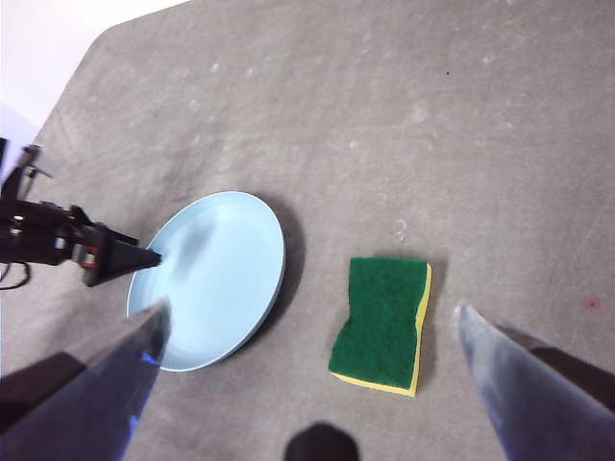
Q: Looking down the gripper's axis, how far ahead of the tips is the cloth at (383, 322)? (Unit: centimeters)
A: 17.3
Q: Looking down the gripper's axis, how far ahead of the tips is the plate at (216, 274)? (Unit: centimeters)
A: 31.1
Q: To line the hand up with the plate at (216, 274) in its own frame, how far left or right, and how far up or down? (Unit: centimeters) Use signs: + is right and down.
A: -10.7, +14.6
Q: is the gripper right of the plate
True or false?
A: True.
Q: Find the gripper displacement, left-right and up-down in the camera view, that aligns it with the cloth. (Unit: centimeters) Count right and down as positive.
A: +5.4, +11.7
